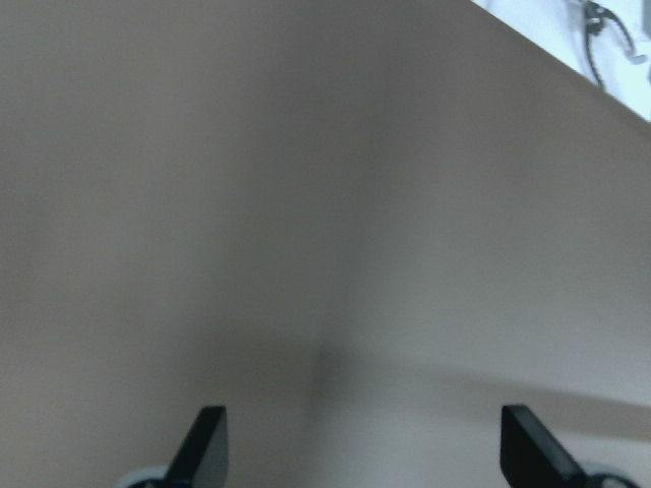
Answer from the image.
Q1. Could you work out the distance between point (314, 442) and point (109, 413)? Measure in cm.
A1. around 11.8cm

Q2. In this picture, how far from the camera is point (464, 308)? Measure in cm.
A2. around 36.4cm

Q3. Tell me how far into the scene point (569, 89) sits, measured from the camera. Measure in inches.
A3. around 19.6in

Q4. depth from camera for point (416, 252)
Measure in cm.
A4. around 36.0cm

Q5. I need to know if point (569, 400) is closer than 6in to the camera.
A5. no

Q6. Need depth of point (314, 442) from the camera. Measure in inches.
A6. around 11.2in

